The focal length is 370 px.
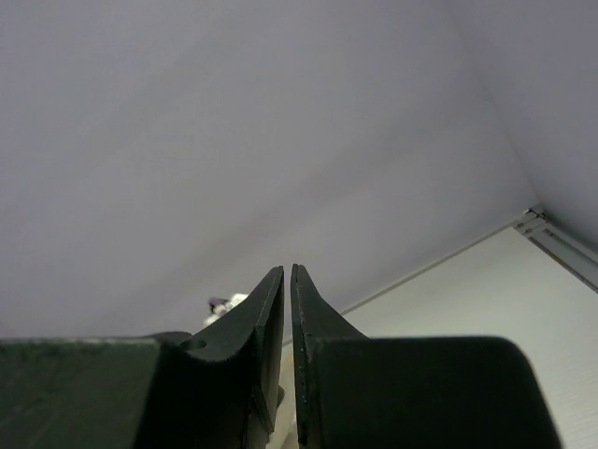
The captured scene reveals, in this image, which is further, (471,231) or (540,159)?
(471,231)

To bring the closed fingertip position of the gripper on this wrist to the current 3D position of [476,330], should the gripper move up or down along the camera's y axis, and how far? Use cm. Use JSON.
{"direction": "down", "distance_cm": 13.6}

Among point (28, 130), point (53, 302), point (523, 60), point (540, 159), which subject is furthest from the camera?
point (53, 302)

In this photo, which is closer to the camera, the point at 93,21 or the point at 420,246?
the point at 93,21

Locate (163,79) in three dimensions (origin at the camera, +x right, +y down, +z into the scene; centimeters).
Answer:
(-24.5, -26.5, 65.7)

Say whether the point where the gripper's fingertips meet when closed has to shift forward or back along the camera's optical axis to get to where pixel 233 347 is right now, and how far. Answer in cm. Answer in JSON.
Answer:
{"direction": "back", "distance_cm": 7.5}

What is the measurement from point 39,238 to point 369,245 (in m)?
0.725

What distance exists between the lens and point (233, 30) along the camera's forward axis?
617 millimetres

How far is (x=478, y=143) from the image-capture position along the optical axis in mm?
672

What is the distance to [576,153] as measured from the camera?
49.1cm

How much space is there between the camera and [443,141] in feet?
2.219

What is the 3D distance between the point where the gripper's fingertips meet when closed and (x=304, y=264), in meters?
0.652

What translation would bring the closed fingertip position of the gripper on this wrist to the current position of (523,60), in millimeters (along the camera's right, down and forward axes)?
(297, -237, 329)

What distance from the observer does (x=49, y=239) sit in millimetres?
811

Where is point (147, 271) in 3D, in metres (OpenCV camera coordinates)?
(-0.347, 0.100, 0.831)

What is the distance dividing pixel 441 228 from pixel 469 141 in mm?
177

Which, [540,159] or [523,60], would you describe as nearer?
[523,60]

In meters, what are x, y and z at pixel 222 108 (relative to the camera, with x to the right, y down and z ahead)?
(-0.143, -0.217, 0.673)

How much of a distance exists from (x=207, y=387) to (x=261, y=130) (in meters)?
0.673

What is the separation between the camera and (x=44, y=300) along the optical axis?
880 mm

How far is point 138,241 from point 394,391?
2.788 feet

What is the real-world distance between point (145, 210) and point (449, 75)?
639 mm

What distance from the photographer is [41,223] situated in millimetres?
796

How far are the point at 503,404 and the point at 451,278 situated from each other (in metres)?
0.706

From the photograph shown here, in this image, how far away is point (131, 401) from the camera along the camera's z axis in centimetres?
3.3

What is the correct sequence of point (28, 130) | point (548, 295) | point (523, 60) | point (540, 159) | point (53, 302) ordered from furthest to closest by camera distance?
point (53, 302) > point (28, 130) > point (540, 159) > point (548, 295) > point (523, 60)

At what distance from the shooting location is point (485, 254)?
67.9 centimetres
